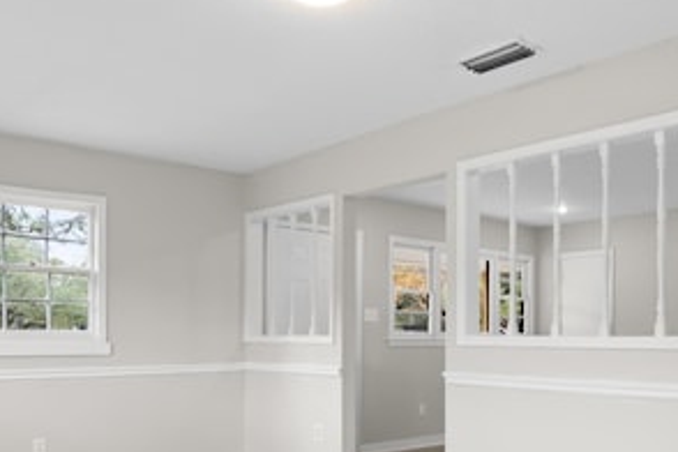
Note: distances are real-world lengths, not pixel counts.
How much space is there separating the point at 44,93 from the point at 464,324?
2.75 meters

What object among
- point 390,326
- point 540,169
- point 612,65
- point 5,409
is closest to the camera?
point 612,65

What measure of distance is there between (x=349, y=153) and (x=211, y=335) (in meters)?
1.95

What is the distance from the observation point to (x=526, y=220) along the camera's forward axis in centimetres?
850

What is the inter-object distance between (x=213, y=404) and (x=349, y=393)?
1.39 metres

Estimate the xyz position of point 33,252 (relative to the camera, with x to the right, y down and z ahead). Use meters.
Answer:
(-2.14, 0.22, 5.34)

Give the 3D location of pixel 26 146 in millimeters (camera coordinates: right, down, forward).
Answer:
(-2146, -515, 5363)

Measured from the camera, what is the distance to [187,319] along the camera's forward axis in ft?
19.3

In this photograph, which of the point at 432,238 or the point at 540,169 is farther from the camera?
the point at 432,238

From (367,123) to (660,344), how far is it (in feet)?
7.94

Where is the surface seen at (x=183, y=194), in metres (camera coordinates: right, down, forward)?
(-1.23, -0.22, 6.03)

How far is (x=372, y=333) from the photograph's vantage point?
7239 mm

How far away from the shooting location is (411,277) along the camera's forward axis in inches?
302

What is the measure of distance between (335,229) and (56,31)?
7.52 ft

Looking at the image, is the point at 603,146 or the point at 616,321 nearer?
the point at 603,146

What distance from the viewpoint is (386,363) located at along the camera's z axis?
725 centimetres

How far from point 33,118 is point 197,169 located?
4.80 ft

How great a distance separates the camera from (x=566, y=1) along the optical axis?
308 centimetres

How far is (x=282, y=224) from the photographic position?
634 cm

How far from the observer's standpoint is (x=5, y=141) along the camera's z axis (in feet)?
17.3

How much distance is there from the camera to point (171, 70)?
403cm

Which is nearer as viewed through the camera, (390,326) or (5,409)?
(5,409)

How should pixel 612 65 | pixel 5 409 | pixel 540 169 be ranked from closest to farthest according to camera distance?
1. pixel 612 65
2. pixel 5 409
3. pixel 540 169
